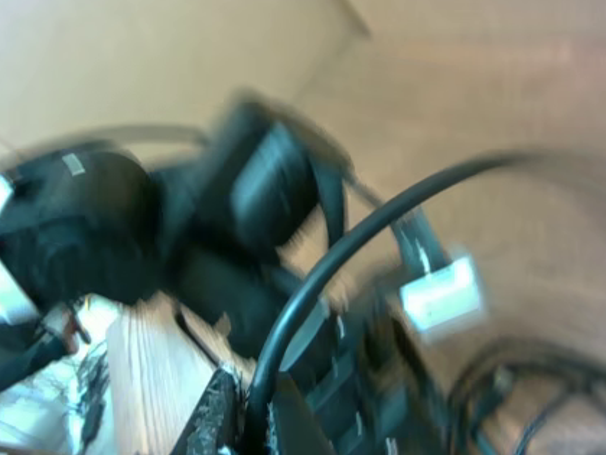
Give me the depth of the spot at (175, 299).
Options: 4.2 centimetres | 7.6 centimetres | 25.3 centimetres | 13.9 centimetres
25.3 centimetres

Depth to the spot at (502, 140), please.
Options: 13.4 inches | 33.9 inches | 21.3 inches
21.3 inches

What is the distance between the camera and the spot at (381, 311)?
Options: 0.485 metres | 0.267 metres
0.267 metres

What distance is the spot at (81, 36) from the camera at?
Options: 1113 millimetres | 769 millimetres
769 millimetres

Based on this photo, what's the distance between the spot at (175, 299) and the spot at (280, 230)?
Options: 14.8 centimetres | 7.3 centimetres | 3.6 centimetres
7.3 centimetres

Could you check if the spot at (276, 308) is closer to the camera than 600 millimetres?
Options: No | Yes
Yes

